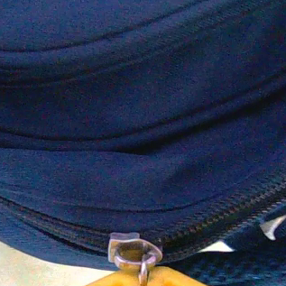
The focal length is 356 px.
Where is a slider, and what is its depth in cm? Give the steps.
Location: (132, 250)
Opposite edges: (109, 239), (151, 267)
Size in the image = √((151 - 109)² + (267 - 239)²) = 50 px
Actual size ≈ 1.3 cm
Depth = focal length · actual size / size in the image = 356 · 1.3 / 50 = 9.3 cm
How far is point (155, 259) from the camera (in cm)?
9.2
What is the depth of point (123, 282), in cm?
8.2
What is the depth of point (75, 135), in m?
0.135
